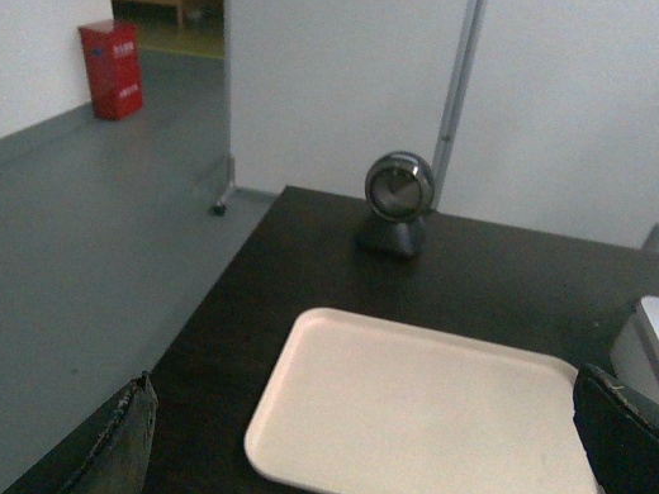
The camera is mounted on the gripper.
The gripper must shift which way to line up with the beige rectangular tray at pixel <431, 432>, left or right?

right

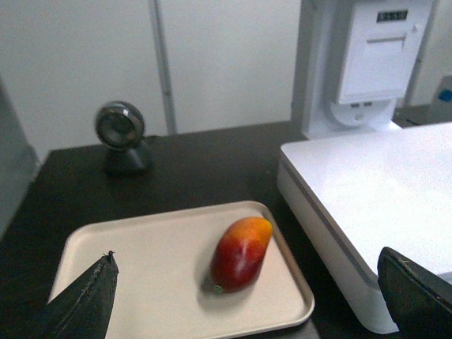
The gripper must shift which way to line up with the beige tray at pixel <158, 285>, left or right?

left

